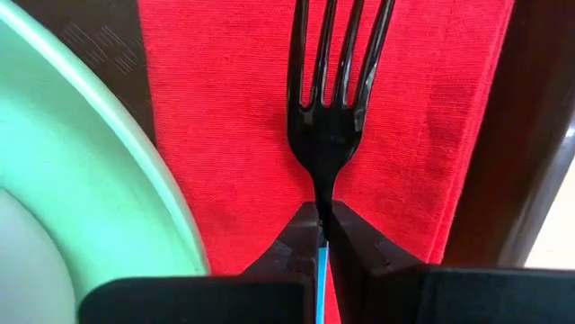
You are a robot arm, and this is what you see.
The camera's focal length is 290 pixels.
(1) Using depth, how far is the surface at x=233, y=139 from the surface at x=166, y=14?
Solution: Around 0.044 m.
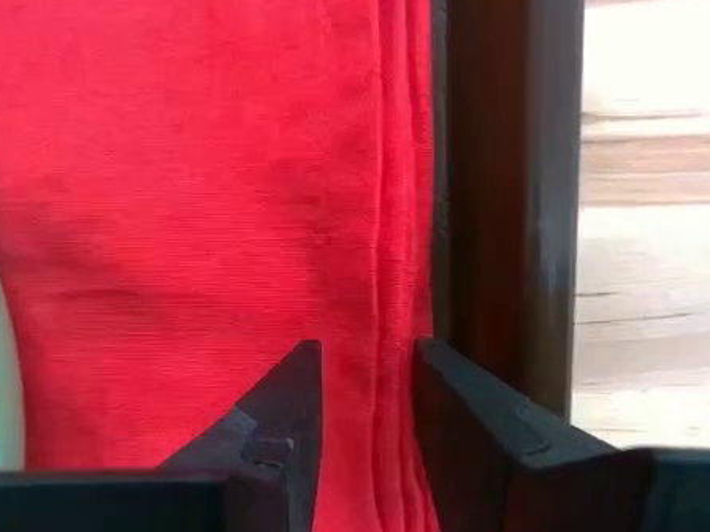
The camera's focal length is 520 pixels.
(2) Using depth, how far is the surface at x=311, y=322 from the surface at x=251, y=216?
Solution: Around 0.028 m.
